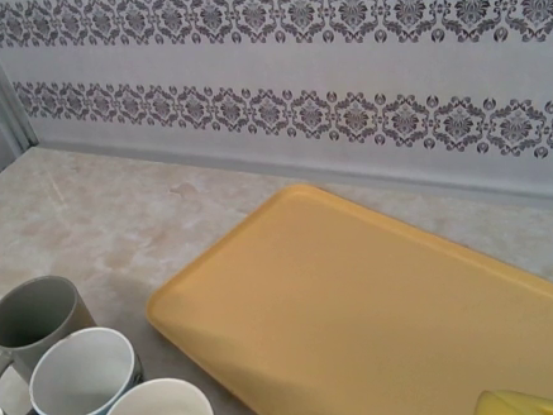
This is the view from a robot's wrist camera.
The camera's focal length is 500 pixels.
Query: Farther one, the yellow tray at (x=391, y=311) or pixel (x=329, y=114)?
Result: pixel (x=329, y=114)
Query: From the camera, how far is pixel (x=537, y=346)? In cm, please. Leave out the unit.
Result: 44.4
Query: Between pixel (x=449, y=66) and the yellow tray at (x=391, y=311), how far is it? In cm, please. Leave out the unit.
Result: 27.5
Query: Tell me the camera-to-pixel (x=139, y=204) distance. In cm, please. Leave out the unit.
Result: 68.9
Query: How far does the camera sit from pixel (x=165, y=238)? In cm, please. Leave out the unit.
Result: 62.3
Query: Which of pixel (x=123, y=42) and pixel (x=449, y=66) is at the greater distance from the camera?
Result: pixel (x=123, y=42)
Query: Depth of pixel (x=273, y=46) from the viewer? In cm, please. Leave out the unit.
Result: 62.5
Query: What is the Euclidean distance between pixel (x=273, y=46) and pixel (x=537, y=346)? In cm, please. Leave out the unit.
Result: 43.1
